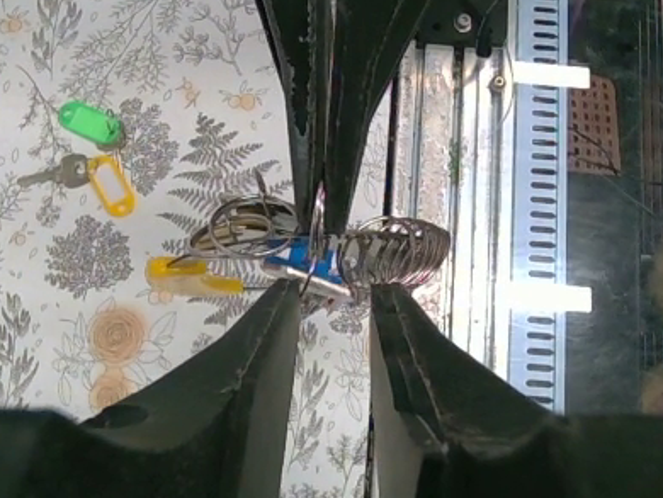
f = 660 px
If the green-tagged key at <94, 124> were slid left in the camera's view with the gripper held still, would the two get closer?
no
Moving sideways at a steady speed, the yellow-tagged key at <109, 181> would exit the picture slowest by heading which way, left or right?
right
